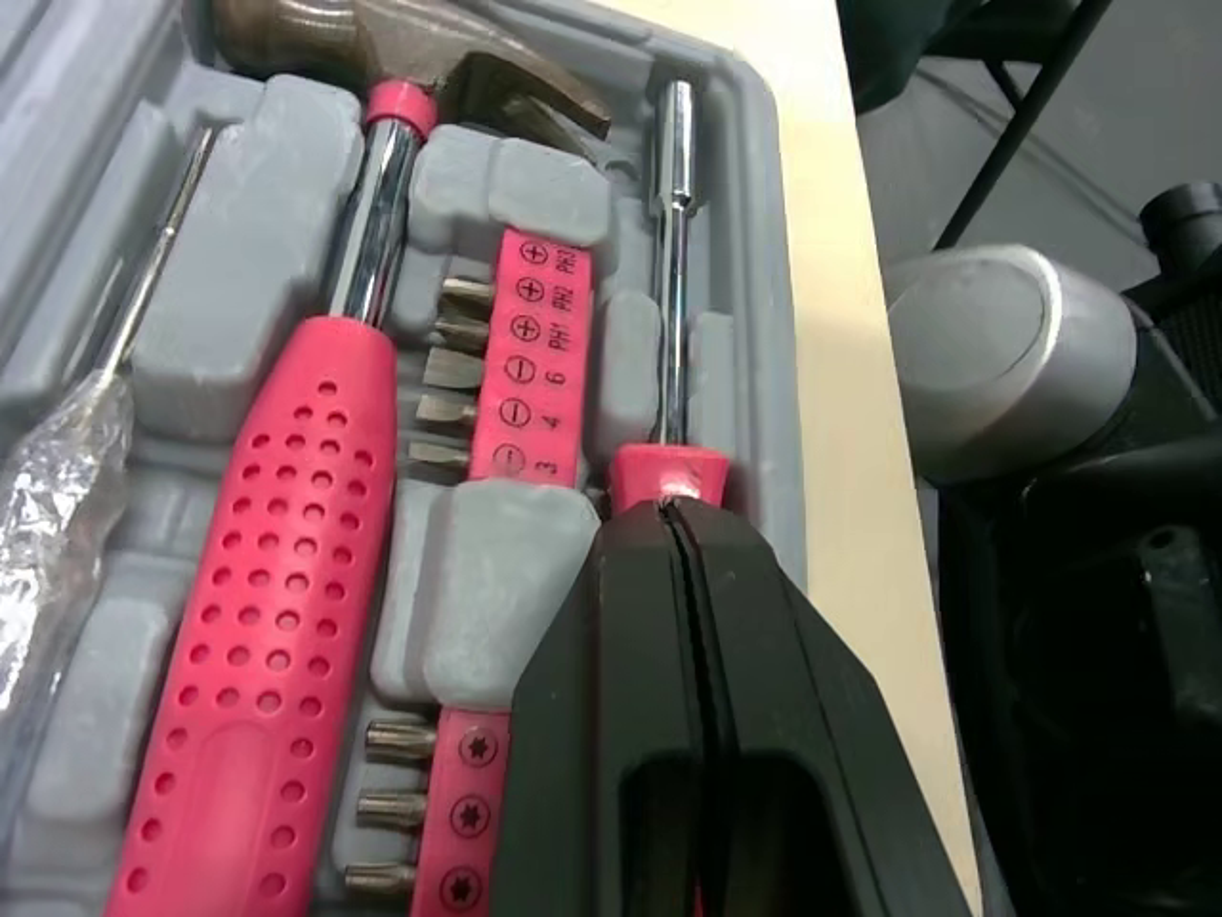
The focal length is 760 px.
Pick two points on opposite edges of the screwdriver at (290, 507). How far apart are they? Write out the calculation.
Actual size ≈ 2.0 cm
Edges: (221, 491), (384, 531)
Apparent size = √((384 − 221)² + (531 − 491)²) = 168 px
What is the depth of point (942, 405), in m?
0.253
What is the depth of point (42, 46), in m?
0.107
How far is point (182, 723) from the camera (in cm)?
8.2
